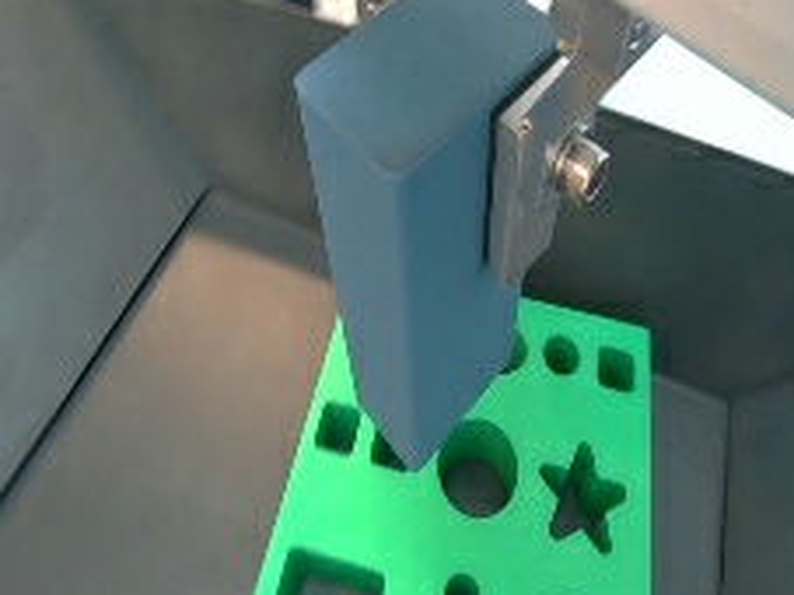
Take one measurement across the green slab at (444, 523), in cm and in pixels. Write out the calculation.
Real size ≈ 23.2 cm
Endpoints: (278, 523), (648, 523)
Size in the image = 648 − 278 = 370 px
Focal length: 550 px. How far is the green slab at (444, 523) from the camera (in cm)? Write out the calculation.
Distance = focal length × real size ÷ size in the image = 550 × 23.2 ÷ 370 = 34.5 cm
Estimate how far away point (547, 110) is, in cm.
11.4
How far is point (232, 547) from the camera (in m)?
0.381
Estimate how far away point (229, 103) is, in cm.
46.2
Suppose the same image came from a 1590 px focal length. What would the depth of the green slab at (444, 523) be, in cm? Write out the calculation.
Distance = focal length × real size ÷ size in the image = 1590 × 23.2 ÷ 370 = 99.7 cm
